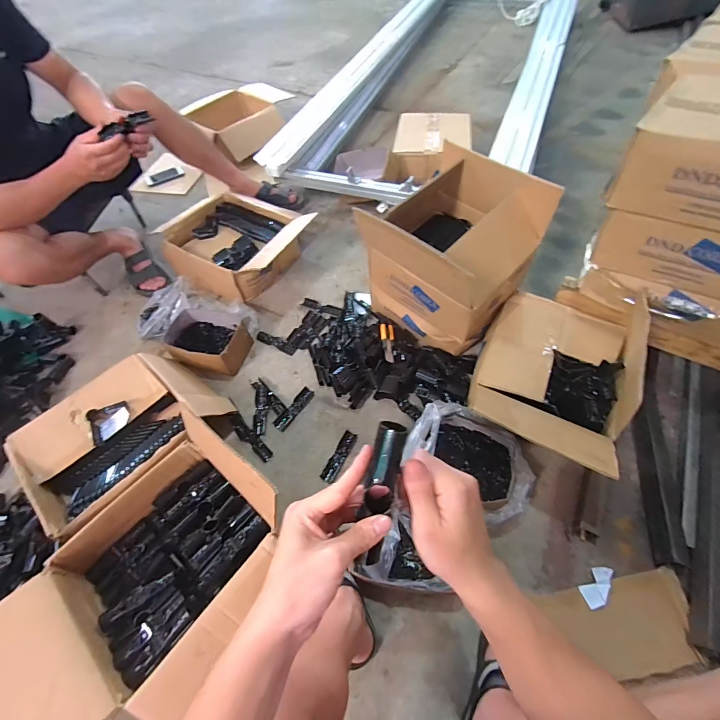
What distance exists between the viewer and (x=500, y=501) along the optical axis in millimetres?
748

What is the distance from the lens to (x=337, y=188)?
1326 mm

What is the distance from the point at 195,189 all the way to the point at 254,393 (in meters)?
1.109

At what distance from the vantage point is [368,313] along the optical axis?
1.108 metres

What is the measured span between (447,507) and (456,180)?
2.741 feet

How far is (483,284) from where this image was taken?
2.611 ft

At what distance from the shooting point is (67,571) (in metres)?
0.697

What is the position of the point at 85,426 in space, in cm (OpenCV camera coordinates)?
(-62.6, 15.3, 86.3)

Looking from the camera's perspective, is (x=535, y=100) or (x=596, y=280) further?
(x=535, y=100)

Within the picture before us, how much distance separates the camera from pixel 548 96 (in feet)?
4.518

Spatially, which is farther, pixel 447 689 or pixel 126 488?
pixel 126 488

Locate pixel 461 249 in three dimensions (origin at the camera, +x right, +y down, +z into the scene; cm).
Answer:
(21.2, -23.2, 79.1)

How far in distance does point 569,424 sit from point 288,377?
673mm

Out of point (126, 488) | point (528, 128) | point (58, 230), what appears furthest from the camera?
point (528, 128)

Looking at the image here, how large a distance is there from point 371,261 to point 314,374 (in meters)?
0.331

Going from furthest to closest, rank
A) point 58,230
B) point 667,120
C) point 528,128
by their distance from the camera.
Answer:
point 528,128 > point 58,230 > point 667,120

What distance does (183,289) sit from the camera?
3.742ft

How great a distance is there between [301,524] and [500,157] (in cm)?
128.0

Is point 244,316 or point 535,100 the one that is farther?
point 535,100

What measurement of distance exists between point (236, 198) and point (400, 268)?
759 mm

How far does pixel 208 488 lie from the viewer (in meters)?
0.788

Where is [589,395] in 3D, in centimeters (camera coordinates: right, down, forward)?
(48.8, 7.5, 80.4)

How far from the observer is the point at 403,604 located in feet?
2.374
